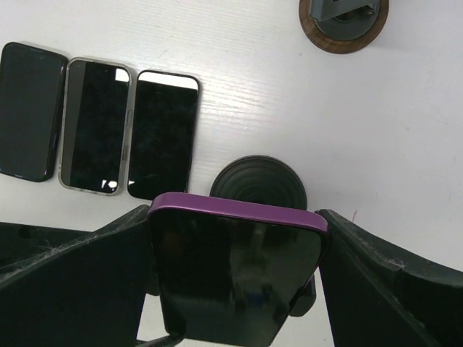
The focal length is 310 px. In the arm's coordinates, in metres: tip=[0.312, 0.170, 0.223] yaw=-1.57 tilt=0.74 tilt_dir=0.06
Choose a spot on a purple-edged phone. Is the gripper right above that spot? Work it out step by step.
Purple-edged phone: at (239, 249)
Spot straight below the gripper: (235, 210)
Gap right in the image ≈ 0.004 m
Gap up in the image ≈ -0.008 m
Image right, in the arm's axes = (cos(yaw), sin(yaw)) = (cos(-1.57), sin(-1.57)) = (0.001, -1.000)
Image up, in the arm's axes = (-sin(yaw), cos(yaw)) = (1.000, 0.001)
Move = gap right × image right + gap up × image up = 0.004 × (0.001, -1.000) + (-0.008) × (1.000, 0.001) = (-0.008, -0.004) m
Goal = tip + move = (0.312, 0.170) + (-0.008, -0.004) = (0.304, 0.166) m
Length of the move = √((-0.008)² + (-0.004)²) = 0.009 m
Lined up (within 0.02 m)? 0.009 < 0.02, so yes
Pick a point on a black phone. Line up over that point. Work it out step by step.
Black phone: at (97, 79)
Spot straight below the gripper: (235, 210)
Gap right in the image ≈ -0.168 m
Gap up in the image ≈ 0.094 m
Image right, in the arm's axes = (cos(yaw), sin(yaw)) = (cos(-1.57), sin(-1.57)) = (0.001, -1.000)
Image up, in the arm's axes = (-sin(yaw), cos(yaw)) = (1.000, 0.001)
Move = gap right × image right + gap up × image up = -0.168 × (0.001, -1.000) + 0.094 × (1.000, 0.001) = (0.094, 0.168) m
Goal = tip + move = (0.312, 0.170) + (0.094, 0.168) = (0.406, 0.338) m
Length of the move = √(0.094² + 0.168²) = 0.193 m
Lined up already (within 0.02 m)? 0.193 ≥ 0.02, so no
